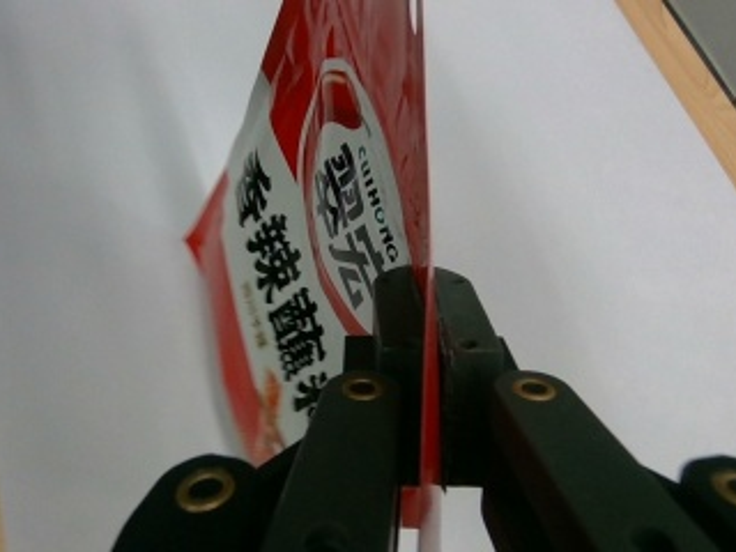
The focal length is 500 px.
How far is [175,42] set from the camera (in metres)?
0.320

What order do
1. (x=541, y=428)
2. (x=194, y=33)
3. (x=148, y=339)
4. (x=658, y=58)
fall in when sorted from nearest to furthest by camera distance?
(x=541, y=428), (x=148, y=339), (x=194, y=33), (x=658, y=58)

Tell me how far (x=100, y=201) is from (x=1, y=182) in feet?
0.163

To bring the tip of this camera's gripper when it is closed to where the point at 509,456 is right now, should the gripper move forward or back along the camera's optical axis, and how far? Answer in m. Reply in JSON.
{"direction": "back", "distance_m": 0.047}

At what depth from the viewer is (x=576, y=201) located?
1.110 ft

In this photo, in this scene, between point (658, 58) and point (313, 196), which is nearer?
point (313, 196)

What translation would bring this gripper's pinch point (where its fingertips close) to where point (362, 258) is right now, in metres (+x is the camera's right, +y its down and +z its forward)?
(-0.012, -0.011, 0.026)

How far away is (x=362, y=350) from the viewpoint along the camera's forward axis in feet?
0.299

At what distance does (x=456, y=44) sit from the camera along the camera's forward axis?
371 millimetres

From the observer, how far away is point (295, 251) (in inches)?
7.08

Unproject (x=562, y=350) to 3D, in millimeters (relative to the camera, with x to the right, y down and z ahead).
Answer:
(115, 44, 294)

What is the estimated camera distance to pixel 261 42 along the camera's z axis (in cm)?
33.4

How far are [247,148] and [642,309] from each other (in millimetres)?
263

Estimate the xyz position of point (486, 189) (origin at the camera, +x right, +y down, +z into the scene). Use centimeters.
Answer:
(7.8, -5.6, 32.6)

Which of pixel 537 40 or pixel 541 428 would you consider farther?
pixel 537 40

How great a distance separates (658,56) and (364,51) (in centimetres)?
44.4

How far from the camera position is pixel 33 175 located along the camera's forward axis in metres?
0.268

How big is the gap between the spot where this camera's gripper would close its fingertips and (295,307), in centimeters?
8.0

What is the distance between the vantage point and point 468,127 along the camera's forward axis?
0.343 meters

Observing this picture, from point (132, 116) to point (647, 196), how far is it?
0.346m

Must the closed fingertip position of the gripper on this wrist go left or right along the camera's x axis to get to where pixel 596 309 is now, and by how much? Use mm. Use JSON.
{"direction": "right", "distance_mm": 133}

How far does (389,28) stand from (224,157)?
213mm

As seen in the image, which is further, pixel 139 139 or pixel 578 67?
pixel 578 67

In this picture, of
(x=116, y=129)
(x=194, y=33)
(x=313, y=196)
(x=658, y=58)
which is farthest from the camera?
(x=658, y=58)

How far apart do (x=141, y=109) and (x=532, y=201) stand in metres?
0.251

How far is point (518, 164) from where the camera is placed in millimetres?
340

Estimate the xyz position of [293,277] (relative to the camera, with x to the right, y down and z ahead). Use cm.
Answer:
(-2.7, 0.0, 18.2)
